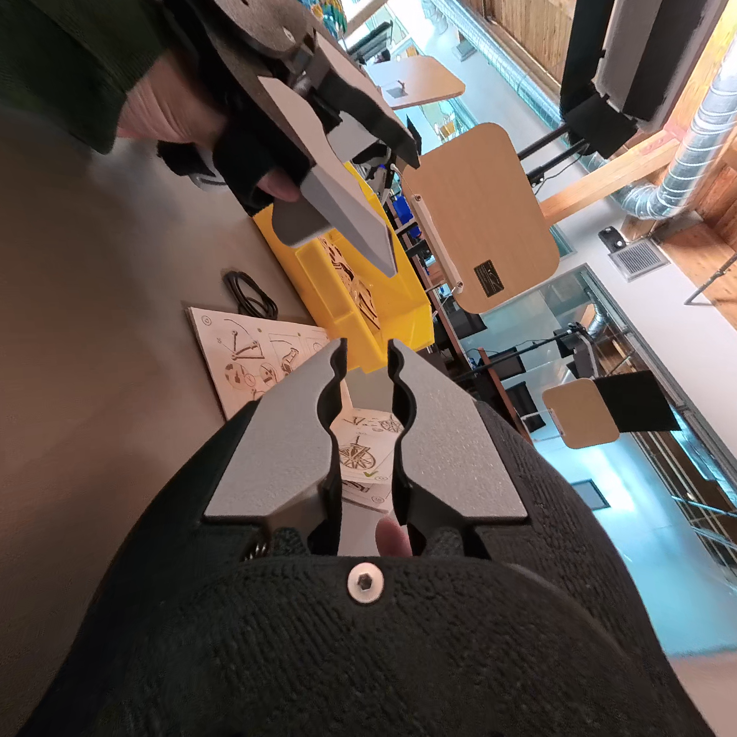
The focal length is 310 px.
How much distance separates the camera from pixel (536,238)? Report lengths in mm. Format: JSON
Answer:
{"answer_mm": 640}
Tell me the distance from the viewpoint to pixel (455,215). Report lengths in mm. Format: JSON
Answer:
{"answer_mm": 631}
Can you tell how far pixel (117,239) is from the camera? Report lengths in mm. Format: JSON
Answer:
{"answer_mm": 160}
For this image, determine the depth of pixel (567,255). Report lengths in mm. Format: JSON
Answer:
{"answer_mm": 3812}
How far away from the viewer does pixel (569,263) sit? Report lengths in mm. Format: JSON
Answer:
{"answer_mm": 3789}
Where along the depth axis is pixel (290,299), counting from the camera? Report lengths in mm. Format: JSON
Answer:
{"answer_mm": 304}
